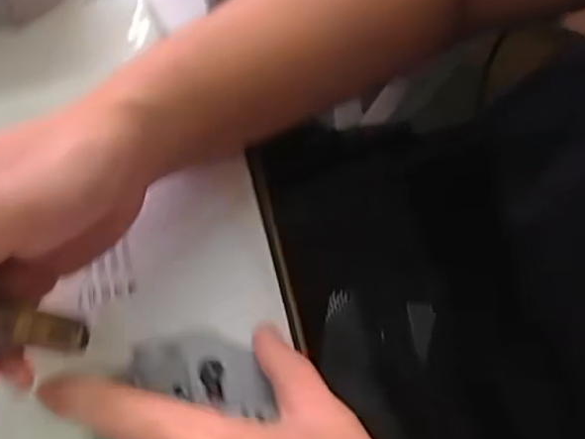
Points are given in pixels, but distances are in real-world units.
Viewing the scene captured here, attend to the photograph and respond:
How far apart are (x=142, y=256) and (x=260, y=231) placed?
0.208 ft

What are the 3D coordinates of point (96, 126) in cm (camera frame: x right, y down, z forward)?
(-7.9, -3.8, 22.8)

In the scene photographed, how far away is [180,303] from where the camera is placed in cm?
30.1

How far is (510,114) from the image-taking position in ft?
1.53

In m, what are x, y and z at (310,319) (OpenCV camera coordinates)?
(0.009, 0.069, 0.414)

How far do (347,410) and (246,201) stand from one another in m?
0.12

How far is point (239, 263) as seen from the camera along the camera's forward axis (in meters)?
0.31

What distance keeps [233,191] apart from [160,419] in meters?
0.13

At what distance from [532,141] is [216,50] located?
216mm

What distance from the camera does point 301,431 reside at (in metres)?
0.23

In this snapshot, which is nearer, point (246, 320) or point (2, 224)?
point (2, 224)

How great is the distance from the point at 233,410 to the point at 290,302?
0.209ft

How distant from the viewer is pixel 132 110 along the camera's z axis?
0.783 feet

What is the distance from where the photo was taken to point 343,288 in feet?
1.37

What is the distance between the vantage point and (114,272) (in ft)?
0.97

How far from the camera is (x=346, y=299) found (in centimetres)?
41.7

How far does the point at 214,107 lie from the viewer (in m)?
0.28

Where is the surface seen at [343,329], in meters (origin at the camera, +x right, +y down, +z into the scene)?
(0.030, 0.074, 0.411)

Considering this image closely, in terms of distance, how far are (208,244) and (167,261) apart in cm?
2.3
